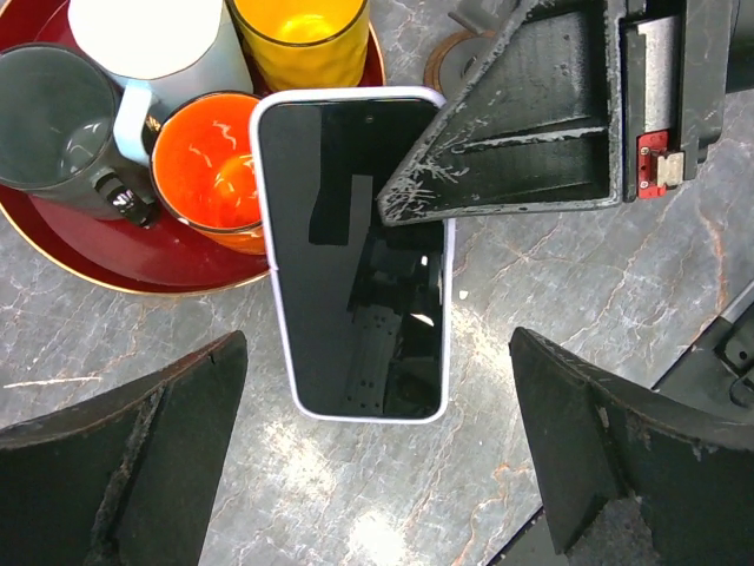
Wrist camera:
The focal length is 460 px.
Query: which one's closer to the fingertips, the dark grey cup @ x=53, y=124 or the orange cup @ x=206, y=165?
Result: orange cup
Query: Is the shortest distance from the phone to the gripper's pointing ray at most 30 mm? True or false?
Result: true
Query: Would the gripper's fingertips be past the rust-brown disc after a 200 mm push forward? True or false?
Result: false
